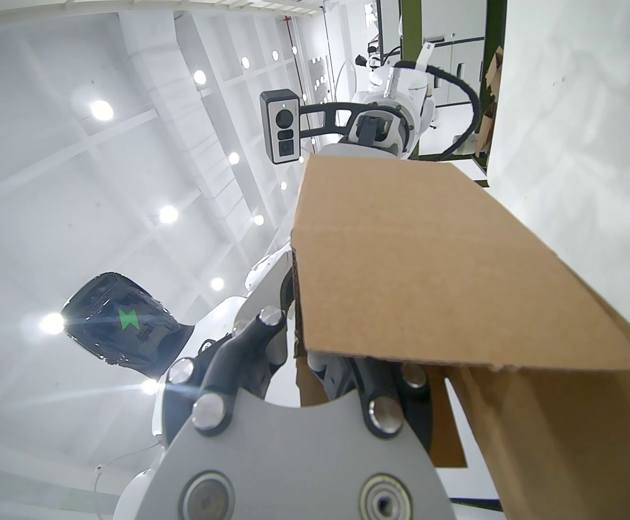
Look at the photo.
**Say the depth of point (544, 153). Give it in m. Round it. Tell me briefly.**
Measured from the camera, point (544, 153) is 0.3 m away.

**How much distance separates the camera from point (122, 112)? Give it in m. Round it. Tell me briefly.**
The scene depth at point (122, 112) is 3.0 m.

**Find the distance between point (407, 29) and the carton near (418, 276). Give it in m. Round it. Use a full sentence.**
The straight-line distance between point (407, 29) and the carton near (418, 276) is 0.7 m.

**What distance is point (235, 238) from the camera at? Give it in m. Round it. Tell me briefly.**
Looking through the camera, point (235, 238) is about 4.4 m away.

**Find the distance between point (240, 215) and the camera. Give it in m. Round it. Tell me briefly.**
Point (240, 215) appears at a camera distance of 4.5 m.

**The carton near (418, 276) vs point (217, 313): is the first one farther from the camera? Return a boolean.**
false

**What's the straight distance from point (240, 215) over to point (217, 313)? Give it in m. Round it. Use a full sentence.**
The direct distance between point (240, 215) and point (217, 313) works out to 4.3 m.

